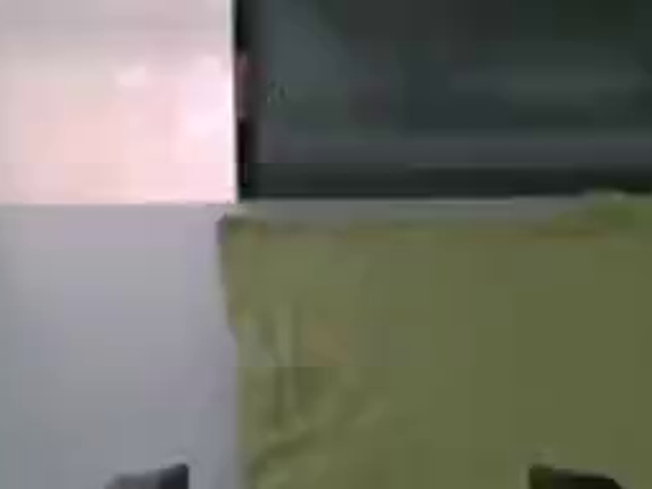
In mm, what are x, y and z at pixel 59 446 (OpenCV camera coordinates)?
(-103, 78, 320)

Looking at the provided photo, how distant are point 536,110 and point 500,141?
25.5 centimetres

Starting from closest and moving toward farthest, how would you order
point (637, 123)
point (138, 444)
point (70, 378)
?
1. point (138, 444)
2. point (70, 378)
3. point (637, 123)

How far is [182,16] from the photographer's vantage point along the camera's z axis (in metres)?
1.700

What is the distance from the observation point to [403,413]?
0.344 metres

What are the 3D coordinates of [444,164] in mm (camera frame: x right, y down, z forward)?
(171, -116, 1232)

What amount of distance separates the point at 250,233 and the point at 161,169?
1.252 m

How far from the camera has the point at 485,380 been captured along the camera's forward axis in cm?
37.6

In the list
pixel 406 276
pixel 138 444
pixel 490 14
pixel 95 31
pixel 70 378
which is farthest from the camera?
pixel 95 31

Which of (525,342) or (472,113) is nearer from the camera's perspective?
(525,342)

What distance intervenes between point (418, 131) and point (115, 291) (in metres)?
0.880

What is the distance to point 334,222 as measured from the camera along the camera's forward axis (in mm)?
609

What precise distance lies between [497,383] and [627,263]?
7.95 inches

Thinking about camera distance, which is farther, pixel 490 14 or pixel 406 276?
pixel 490 14

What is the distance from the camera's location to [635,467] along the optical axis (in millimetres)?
309

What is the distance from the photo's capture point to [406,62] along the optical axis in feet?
5.124

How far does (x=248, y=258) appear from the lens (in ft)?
1.747

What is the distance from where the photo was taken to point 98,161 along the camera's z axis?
1.788m

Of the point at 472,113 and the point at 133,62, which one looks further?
the point at 133,62

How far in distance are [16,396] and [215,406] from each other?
8.7 centimetres

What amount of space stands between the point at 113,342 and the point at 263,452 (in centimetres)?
13.4

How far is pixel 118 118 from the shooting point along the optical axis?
5.777 feet

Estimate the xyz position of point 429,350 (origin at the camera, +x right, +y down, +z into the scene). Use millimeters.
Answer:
(49, 51, 404)
